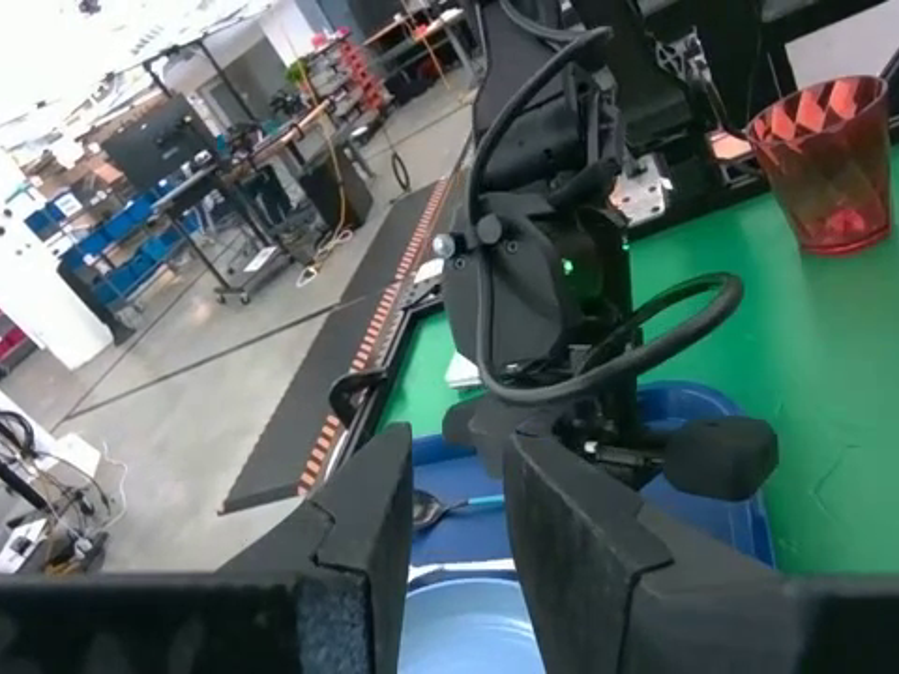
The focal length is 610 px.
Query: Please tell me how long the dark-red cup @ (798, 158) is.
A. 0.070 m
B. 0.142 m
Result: B
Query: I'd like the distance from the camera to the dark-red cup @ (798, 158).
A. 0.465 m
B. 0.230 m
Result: A
